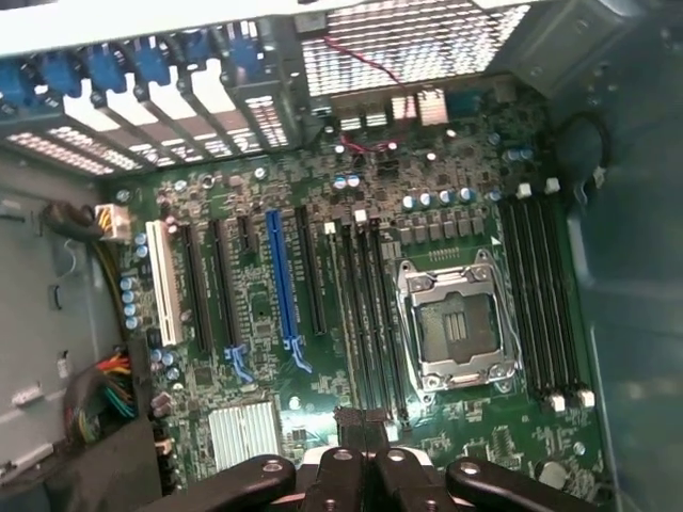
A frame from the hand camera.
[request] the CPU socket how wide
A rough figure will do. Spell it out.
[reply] seventy-two millimetres
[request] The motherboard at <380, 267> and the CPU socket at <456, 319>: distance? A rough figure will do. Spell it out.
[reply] sixty-five millimetres
